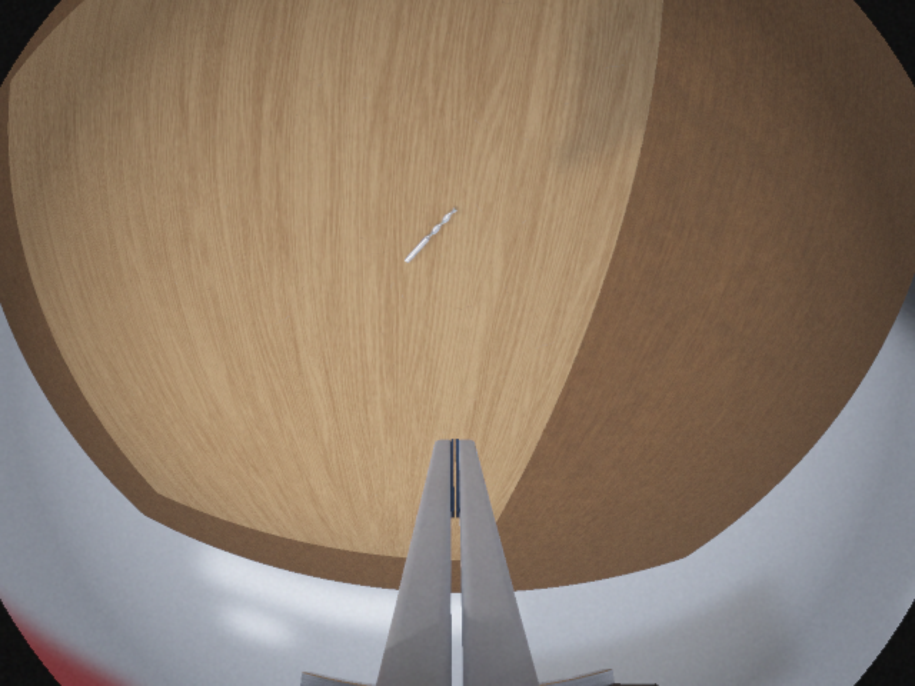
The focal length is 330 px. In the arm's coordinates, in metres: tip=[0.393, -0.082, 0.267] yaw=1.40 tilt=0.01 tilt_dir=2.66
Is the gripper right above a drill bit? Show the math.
Drill bit: at (428, 237)
Spot straight below the gripper: (453, 268)
Error right in the image ≈ -0.022 m
Error up in the image ≈ 0.033 m
Image right, in the arm's axes = (cos(yaw), sin(yaw)) = (cos(1.40), sin(1.40)) = (0.170, 0.985)
Image up, in the arm's axes = (-sin(yaw), cos(yaw)) = (-0.985, 0.170)
Move = error right × image right + error up × image up = -0.022 × (0.170, 0.985) + 0.033 × (-0.985, 0.170) = (-0.036, -0.016) m
New position = tip + move = (0.393, -0.082) + (-0.036, -0.016) = (0.357, -0.098) m
Distance to move = √((-0.036)² + (-0.016)²) = 0.039 m
Lined up (within 0.02 m)? 0.039 ≥ 0.02, so no
